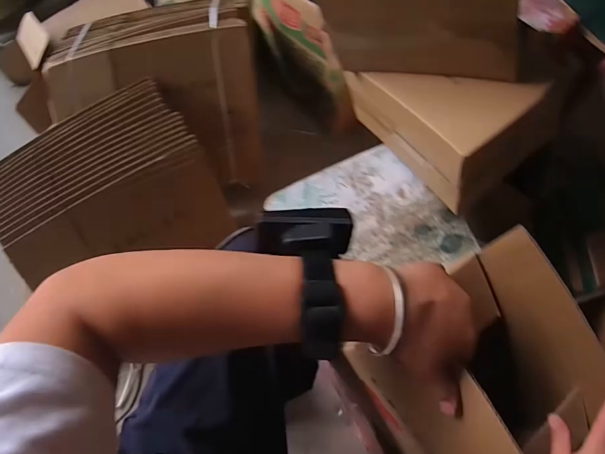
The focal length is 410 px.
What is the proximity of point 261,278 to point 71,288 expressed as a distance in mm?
116

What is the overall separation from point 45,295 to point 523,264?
0.37m

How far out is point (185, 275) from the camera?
236mm

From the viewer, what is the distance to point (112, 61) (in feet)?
2.19

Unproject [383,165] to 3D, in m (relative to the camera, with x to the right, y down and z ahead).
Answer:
(0.140, -0.106, 0.689)

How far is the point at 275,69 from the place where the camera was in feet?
2.93

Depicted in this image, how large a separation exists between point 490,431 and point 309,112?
77.1cm

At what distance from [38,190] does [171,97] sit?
1.031ft

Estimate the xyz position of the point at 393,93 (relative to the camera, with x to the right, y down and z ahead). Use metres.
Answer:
(0.132, -0.189, 0.550)

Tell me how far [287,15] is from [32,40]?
1.953ft

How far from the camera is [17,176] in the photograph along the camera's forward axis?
623 millimetres

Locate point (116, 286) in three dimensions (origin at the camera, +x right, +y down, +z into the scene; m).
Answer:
(-0.109, 0.034, 0.221)

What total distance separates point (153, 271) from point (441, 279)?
204mm

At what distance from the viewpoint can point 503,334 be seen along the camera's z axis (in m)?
0.40

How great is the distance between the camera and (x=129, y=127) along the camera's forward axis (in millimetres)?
664

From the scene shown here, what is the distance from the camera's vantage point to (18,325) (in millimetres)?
196

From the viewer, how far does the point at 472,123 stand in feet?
1.66

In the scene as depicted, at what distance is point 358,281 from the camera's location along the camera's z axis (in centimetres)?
25.5
